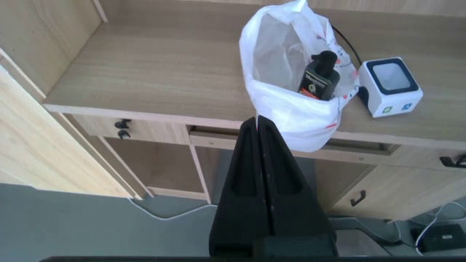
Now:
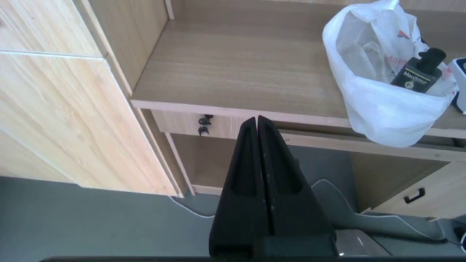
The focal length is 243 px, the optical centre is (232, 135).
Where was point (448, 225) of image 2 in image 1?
[406, 227]
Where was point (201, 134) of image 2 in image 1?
[122, 137]
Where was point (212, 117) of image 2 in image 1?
[129, 121]
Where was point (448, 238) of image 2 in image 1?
[403, 240]
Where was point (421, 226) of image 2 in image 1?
[378, 228]
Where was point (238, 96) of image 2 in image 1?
[150, 100]
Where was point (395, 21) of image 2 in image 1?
[308, 23]
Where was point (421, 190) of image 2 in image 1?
[362, 192]
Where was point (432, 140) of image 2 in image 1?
[357, 143]
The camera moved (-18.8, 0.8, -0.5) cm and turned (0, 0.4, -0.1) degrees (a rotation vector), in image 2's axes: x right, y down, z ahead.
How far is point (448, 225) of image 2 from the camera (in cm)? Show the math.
Match in image 1: (406, 227)
Lens distortion: small
Without the rotation = (406, 227) rotated by (0, -0.4, 0.1) degrees = (403, 227)
Shift in x = 403 - 448 = -45 px
Pixels from centre = 403 - 232 = 171 px
Depth = (focal length · move right - pixels from centre · move ahead) / shift = (243 · (-18.8) - 171 · (-0.5)) / (-45) = (-4568.4 - (-85.5)) / (-45) = -4482.9 / (-45) = 99.6 cm
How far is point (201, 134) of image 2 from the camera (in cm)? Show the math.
Match in image 1: (122, 137)
Lens distortion: small
Without the rotation = (122, 137) rotated by (0, -0.4, 0.1) degrees = (120, 137)
Shift in x = 120 - 201 = -81 px
Pixels from centre = 120 - 232 = -112 px
Depth = (focal length · move right - pixels from centre · move ahead) / shift = (243 · (-18.8) - (-112) · (-0.5)) / (-81) = (-4568.4 - 56) / (-81) = -4624.4 / (-81) = 57.1 cm
